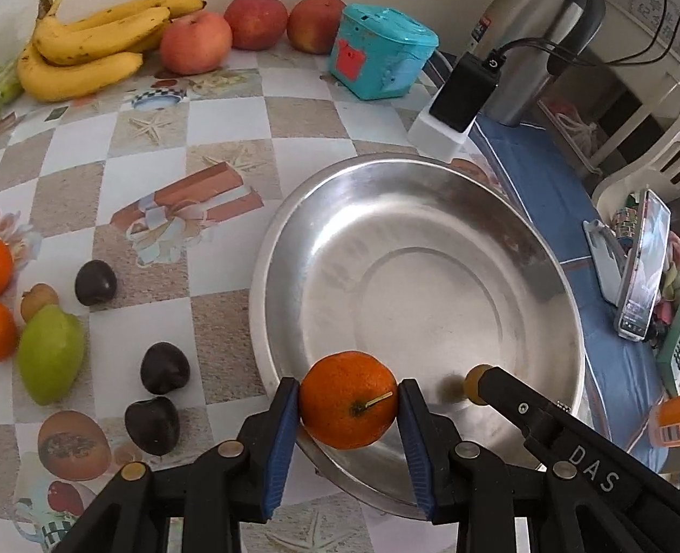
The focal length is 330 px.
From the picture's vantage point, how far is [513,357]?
8.41 inches

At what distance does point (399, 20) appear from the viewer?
0.239m

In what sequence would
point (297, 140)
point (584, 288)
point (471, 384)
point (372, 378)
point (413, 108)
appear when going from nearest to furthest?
point (372, 378)
point (471, 384)
point (297, 140)
point (584, 288)
point (413, 108)

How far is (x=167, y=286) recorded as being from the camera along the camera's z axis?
0.569 ft

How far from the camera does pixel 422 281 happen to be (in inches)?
8.69

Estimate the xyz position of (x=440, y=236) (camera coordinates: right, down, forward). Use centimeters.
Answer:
(7.6, -3.1, 24.1)

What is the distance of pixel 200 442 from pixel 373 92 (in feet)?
1.046

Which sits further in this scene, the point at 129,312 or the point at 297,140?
the point at 297,140

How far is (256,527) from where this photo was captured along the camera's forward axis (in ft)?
0.423

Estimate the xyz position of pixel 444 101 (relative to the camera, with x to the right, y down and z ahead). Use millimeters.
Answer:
(89, -153, 248)

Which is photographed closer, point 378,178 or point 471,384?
point 471,384

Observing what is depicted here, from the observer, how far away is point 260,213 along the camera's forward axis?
8.26 inches

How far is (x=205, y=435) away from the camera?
0.145 meters

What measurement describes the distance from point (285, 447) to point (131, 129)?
0.859 ft

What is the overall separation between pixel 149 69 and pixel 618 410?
23.15 inches

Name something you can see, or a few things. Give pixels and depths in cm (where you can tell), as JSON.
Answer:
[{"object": "green guava", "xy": [50, 353]}, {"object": "teal box", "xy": [382, 51], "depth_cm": 24.6}, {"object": "steel flask", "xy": [521, 16]}, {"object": "wide steel basin", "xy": [419, 264], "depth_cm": 22.5}, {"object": "black adapter", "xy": [462, 92], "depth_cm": 23.3}, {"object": "orange tangerine", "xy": [347, 399], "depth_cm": 10.5}]

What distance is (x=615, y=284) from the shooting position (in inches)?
11.71

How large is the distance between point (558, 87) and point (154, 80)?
0.697 m
